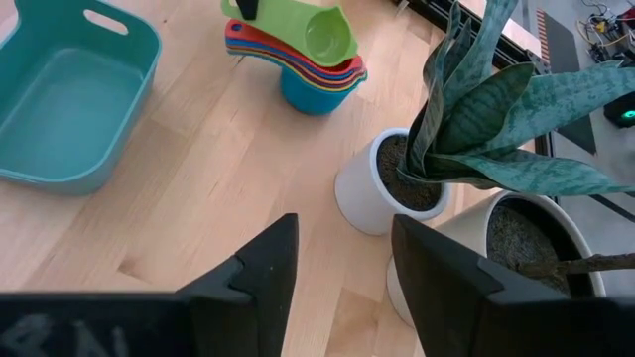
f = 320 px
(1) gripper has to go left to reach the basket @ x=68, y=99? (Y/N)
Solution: Y
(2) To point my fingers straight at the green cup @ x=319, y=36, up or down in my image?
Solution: Looks like up.
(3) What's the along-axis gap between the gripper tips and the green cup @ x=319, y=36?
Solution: 9.9 inches.
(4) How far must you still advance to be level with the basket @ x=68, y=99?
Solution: Approximately 7.3 inches.
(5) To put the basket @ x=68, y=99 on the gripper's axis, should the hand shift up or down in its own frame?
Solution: Go up.
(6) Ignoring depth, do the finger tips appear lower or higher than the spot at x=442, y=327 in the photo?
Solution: The finger tips are higher in the photo.
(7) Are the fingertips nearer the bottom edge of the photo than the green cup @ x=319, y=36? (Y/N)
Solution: Y.
